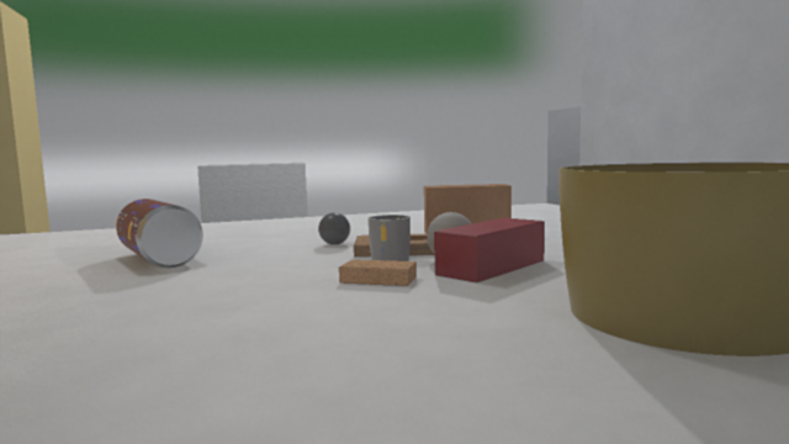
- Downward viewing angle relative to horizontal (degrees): 8
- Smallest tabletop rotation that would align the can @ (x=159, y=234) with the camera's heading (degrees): 36
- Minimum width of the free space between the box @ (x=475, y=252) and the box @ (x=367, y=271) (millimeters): 18
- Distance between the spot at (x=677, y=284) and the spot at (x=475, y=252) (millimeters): 190
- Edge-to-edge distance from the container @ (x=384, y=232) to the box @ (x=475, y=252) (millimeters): 58
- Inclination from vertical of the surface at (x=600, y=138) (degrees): 0
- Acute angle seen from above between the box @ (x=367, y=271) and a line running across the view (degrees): 16
